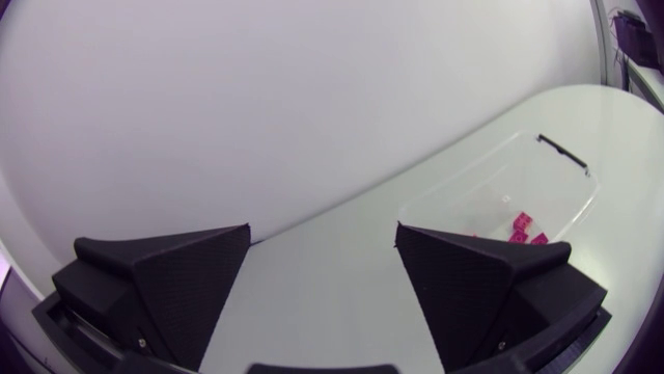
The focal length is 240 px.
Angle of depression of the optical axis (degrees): 33 degrees
